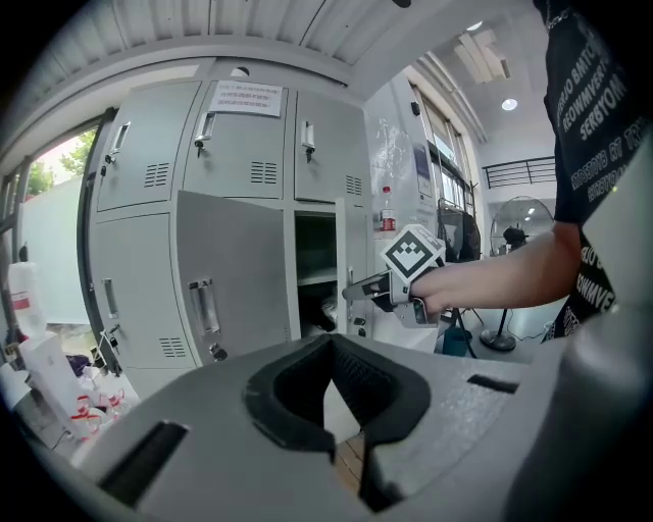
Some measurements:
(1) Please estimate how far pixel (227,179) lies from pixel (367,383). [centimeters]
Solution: 46.7 cm
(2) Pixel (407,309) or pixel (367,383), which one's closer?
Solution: pixel (367,383)
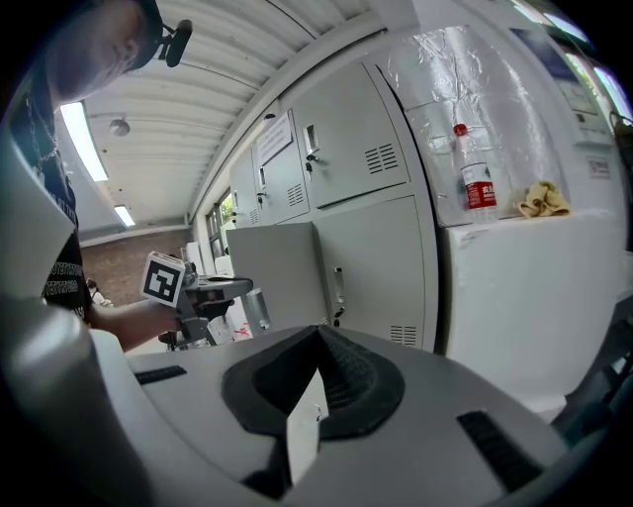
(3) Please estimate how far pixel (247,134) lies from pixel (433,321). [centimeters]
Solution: 215.1 cm
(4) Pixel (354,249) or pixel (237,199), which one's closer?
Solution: pixel (354,249)
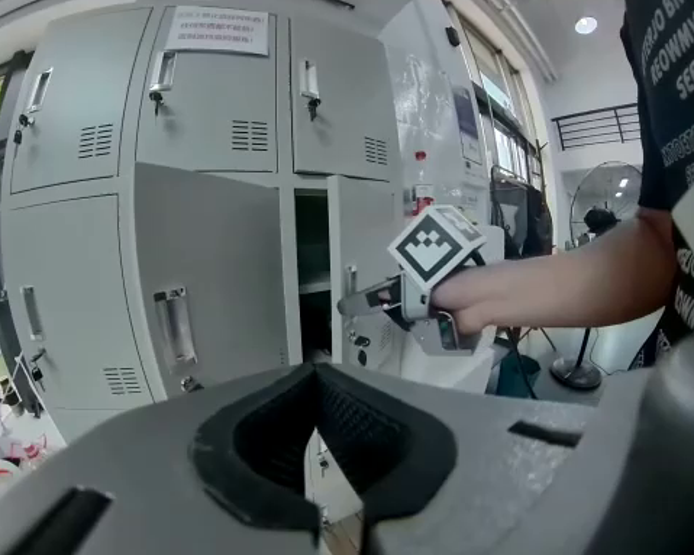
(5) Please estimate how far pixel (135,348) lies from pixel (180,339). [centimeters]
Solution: 19.6 cm
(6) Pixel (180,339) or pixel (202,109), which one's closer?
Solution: pixel (180,339)
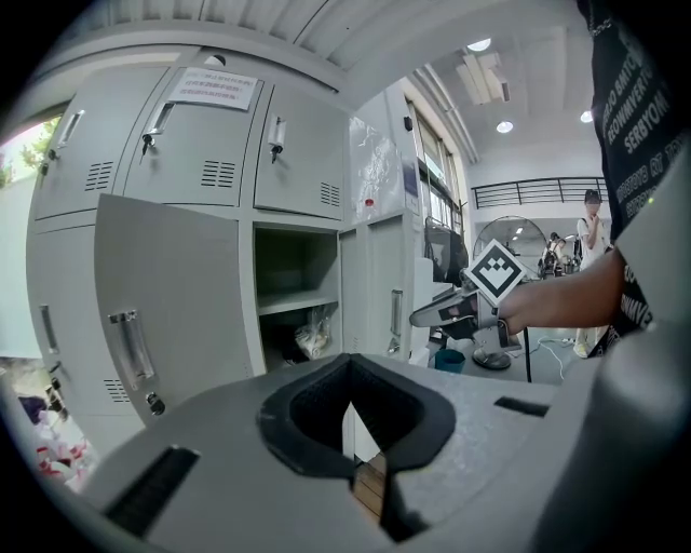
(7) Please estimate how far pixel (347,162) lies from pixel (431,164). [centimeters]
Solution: 353.8 cm
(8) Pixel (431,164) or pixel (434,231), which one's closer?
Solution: pixel (434,231)
